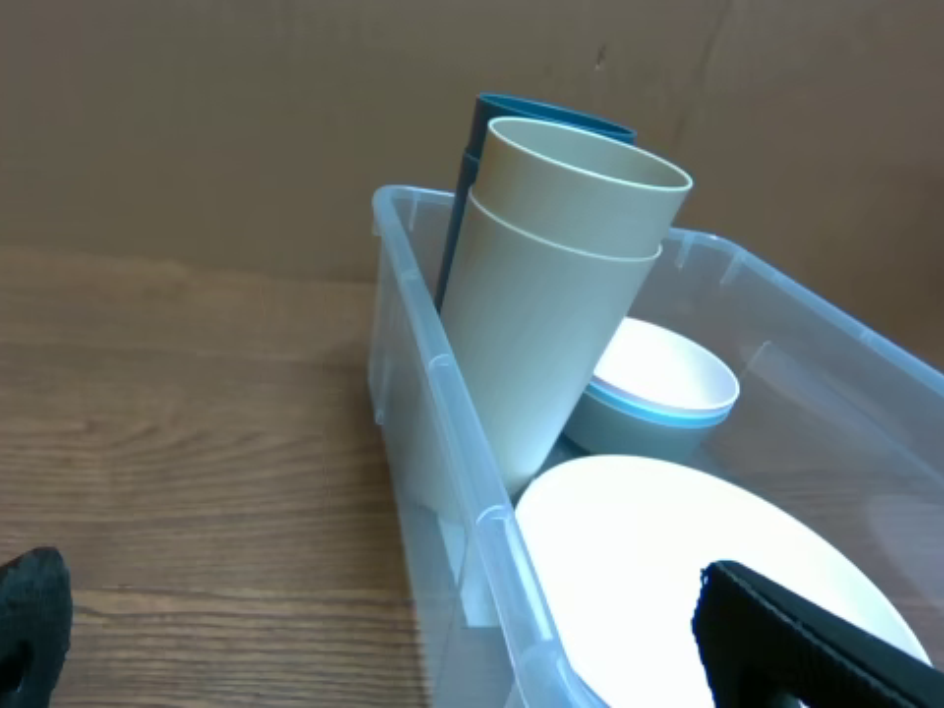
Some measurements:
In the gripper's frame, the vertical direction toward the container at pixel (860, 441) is down.
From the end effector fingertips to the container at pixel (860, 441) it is 37.0 cm.
